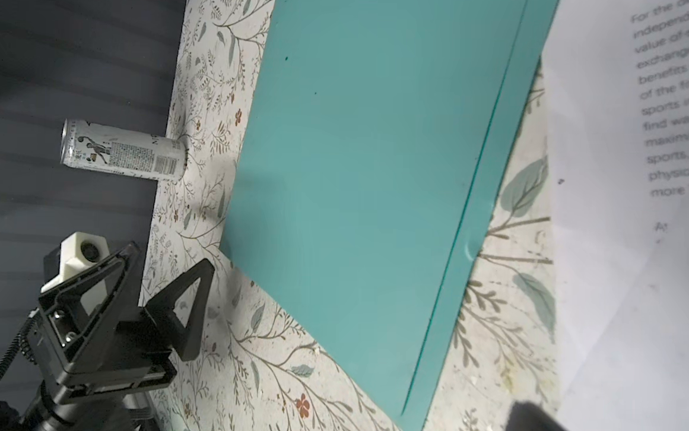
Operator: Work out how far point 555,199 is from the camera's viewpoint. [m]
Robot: 0.167 meters.
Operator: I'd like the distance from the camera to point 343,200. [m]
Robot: Roughly 0.271 meters from the viewpoint.
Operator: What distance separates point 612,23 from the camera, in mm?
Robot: 156 millimeters from the camera.
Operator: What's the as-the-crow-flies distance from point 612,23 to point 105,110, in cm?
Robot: 68.3 centimeters
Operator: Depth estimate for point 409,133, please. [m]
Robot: Its depth is about 0.231 meters.
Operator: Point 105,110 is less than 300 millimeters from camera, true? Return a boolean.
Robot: False
